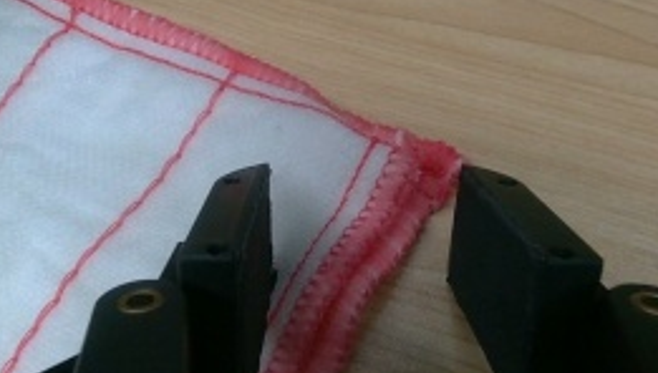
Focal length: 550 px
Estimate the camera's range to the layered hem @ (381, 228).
~10.3 cm
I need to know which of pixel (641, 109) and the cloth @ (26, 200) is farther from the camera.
pixel (641, 109)
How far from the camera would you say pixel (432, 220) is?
~10.7 cm
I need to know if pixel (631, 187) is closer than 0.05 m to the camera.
nope
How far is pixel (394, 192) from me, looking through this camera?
~10.2 cm
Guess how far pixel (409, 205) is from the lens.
~10.3 cm
